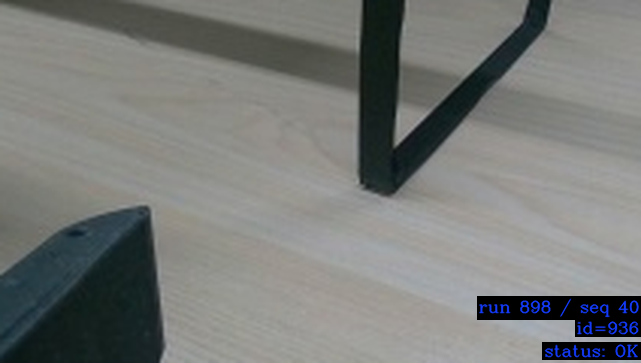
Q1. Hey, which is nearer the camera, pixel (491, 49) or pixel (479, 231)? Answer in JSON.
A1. {"answer": "pixel (479, 231)"}

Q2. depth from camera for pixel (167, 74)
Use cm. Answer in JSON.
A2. {"answer_cm": 24}

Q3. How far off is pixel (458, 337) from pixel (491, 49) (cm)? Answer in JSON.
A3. {"answer_cm": 16}

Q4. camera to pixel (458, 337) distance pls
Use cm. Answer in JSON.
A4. {"answer_cm": 13}

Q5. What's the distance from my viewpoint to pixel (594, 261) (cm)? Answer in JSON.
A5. {"answer_cm": 15}

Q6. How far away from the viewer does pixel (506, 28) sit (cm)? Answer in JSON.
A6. {"answer_cm": 29}

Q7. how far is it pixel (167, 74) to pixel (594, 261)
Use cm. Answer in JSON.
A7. {"answer_cm": 16}

